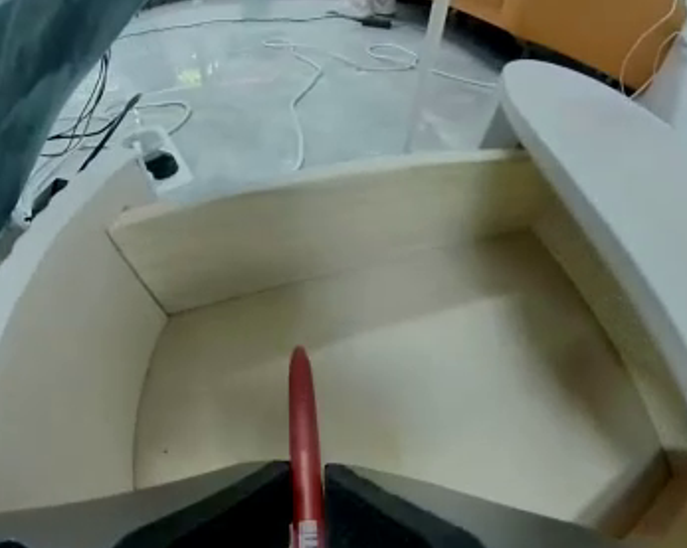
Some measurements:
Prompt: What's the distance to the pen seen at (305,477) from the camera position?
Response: 9 cm

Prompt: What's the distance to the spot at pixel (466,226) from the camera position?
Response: 21 cm

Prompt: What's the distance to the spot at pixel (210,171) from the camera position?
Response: 40 cm

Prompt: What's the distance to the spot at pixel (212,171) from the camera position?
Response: 40 cm

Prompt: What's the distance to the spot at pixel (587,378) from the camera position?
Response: 16 cm

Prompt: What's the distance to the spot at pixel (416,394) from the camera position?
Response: 15 cm

